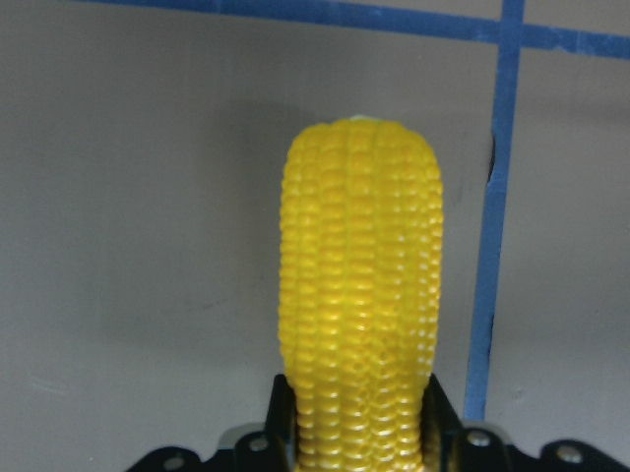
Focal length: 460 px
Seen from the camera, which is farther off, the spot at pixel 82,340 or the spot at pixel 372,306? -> The spot at pixel 82,340
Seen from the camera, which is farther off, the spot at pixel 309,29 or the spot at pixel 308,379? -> The spot at pixel 309,29
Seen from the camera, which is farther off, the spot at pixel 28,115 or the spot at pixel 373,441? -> The spot at pixel 28,115
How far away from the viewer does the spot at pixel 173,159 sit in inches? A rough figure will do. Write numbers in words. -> Seven inches
